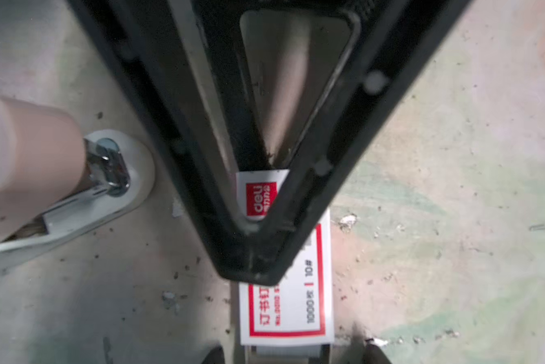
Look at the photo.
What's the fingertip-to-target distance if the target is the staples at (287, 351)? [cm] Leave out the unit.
0.3

